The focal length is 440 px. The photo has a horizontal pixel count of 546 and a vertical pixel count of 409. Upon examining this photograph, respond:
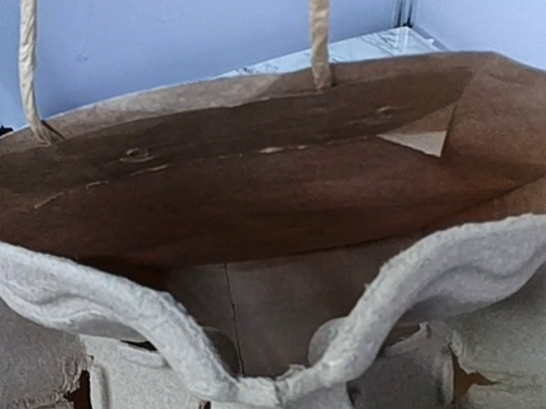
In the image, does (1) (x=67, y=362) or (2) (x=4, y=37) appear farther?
(2) (x=4, y=37)

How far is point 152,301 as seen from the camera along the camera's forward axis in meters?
0.07

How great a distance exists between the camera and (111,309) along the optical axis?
7.0 cm

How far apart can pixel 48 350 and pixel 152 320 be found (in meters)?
0.07

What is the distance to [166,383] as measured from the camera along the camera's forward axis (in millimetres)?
113

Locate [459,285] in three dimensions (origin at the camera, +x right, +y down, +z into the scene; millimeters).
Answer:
(38, 16, 82)

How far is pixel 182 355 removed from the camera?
2.54 inches

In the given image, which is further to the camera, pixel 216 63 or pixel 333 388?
pixel 216 63

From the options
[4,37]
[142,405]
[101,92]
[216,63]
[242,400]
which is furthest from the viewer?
[216,63]

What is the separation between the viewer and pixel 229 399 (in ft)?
0.21

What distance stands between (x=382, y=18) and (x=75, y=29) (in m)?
0.60

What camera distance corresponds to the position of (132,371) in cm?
11.7

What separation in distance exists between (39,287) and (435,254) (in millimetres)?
75

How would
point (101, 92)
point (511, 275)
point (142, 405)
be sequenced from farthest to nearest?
point (101, 92), point (142, 405), point (511, 275)

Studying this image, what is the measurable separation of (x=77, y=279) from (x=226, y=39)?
0.72m

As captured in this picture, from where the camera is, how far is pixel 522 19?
1.916ft

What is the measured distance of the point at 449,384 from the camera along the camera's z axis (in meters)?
0.12

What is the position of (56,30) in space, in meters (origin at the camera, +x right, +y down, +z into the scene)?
(-0.324, -0.266, 0.567)

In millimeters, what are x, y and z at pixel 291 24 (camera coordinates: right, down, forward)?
(34, -332, 758)

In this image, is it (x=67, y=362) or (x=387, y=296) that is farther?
(x=67, y=362)

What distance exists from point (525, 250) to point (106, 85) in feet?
2.31

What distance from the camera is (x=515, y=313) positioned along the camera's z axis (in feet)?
0.37
